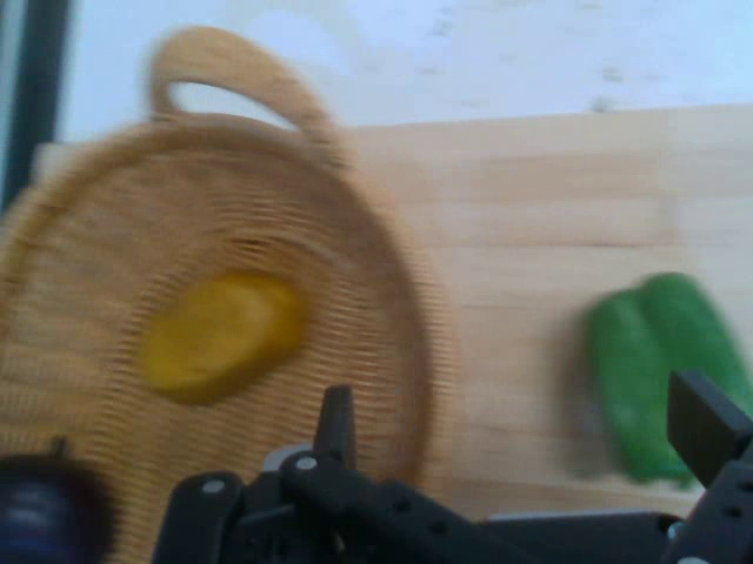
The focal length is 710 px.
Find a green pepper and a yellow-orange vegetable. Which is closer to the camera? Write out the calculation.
Green pepper: at (659, 377), depth ≈ 28.6 cm
Yellow-orange vegetable: at (222, 334), depth ≈ 34.8 cm
Compare the depths: 28.6 < 34.8
Closer to the camera: green pepper
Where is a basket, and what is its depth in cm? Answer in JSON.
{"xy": [106, 234], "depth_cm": 40.6}
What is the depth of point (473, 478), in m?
0.361
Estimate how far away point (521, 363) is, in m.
0.361
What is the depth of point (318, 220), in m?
0.393
